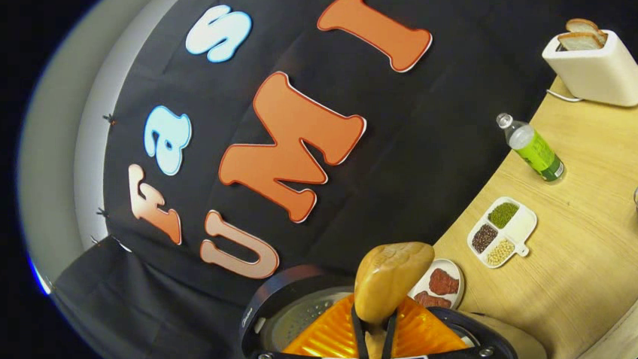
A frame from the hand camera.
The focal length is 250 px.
Determine the additional camera distance of pixel <193, 204> over pixel <440, 267>. Roughly is fine.

8in

depth from camera for pixel <271, 180>
Roughly is fine.

26in

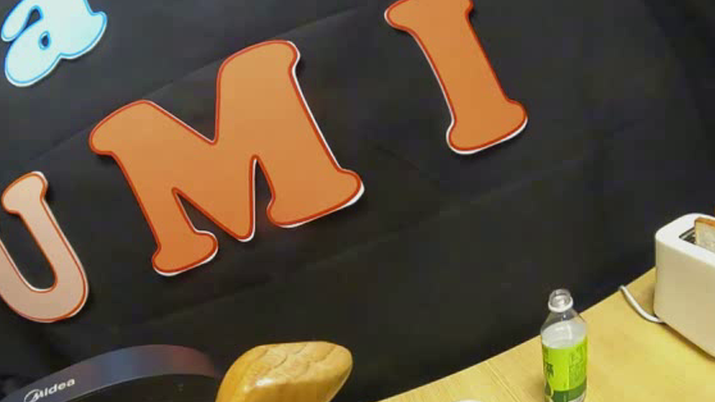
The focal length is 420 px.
Determine the additional camera distance of pixel <296, 219> over pixel <567, 401>. Roughly is fine.

7in

depth from camera for pixel <100, 250>
Roughly is fine.

23in

